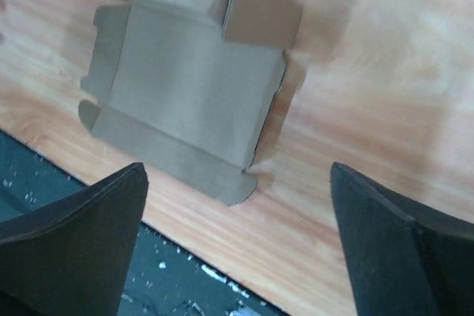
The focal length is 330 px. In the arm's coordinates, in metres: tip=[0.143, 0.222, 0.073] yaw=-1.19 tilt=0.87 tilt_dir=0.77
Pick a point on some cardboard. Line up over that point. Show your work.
Cardboard: pixel (182, 80)
Spot straight below the gripper: (271, 152)
Gap right in the image ≈ -0.064 m
Gap up in the image ≈ 0.047 m
Image right, in the arm's axes = (cos(yaw), sin(yaw)) = (cos(-1.19), sin(-1.19)) = (0.372, -0.928)
Image up, in the arm's axes = (-sin(yaw), cos(yaw)) = (0.928, 0.372)
Move = gap right * image right + gap up * image up = -0.064 * (0.372, -0.928) + 0.047 * (0.928, 0.372) = (0.020, 0.077) m
New position = tip + move = (0.143, 0.222) + (0.020, 0.077) = (0.163, 0.299) m
Length of the move = sqrt(0.020^2 + 0.077^2) = 0.080 m
Lined up already (within 0.02 m)? 0.080 >= 0.02, so no
